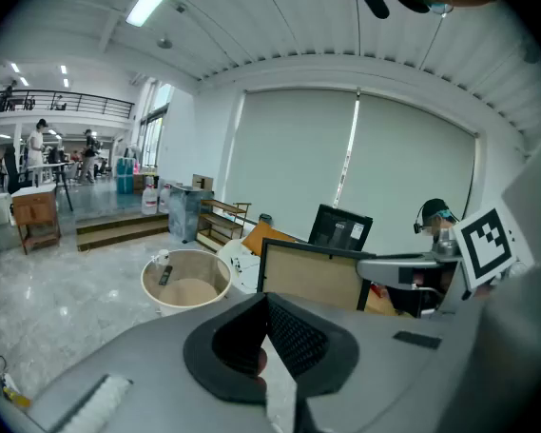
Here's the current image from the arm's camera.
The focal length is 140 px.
<question>If you measured straight from point (330, 266) to point (219, 174) with a ruler, what would you get in m? Round it.</question>
<answer>2.3 meters</answer>
<question>In three-dimensional space, how far apart are point (224, 242) and point (176, 267) in m? Round it.</question>
<answer>1.2 meters</answer>
<question>camera to point (224, 242) longer than camera to point (330, 266)? Answer yes or no.</question>
<answer>yes</answer>
<question>Is point (176, 267) more remote from the camera than point (294, 105)? Answer yes or no.</question>
<answer>no</answer>
<question>Tell me the distance between the camera and point (318, 158). Measure in m. Round it.</question>
<answer>1.7 meters</answer>
